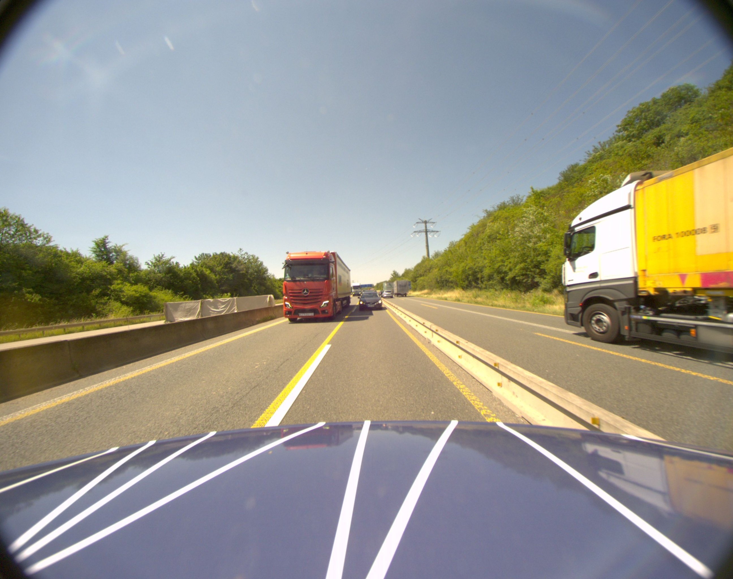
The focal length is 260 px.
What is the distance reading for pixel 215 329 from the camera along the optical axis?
10.2 meters

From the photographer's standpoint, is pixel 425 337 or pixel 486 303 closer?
pixel 425 337

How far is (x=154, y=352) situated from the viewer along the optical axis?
7.13 m

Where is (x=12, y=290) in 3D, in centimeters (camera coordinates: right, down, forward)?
(-2986, -16, 2159)

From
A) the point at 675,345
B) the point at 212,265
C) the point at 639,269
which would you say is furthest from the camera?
the point at 212,265

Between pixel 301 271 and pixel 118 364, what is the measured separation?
954 cm

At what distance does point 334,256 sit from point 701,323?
13.5 m

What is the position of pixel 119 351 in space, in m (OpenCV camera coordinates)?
(-6.00, 1.42, 6.21)

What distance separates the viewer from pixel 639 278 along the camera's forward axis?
546 cm

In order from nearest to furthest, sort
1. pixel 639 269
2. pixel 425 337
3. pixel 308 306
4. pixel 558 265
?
pixel 639 269, pixel 425 337, pixel 308 306, pixel 558 265

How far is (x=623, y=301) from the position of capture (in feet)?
19.1

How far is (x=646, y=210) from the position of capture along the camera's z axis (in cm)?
523

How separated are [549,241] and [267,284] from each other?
73542 mm

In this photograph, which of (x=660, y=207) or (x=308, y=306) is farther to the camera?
(x=308, y=306)

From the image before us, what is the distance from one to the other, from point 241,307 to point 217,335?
16517 mm

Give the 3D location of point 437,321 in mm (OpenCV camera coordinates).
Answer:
(3376, 1429, 12476)

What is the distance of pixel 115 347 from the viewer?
6.13 meters

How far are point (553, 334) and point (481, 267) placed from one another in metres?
22.0

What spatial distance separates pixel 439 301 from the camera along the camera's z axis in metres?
29.3

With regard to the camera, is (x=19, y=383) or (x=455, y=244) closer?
(x=19, y=383)

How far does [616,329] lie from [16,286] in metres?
39.0

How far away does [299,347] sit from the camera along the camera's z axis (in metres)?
7.94

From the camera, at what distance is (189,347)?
8.40 meters
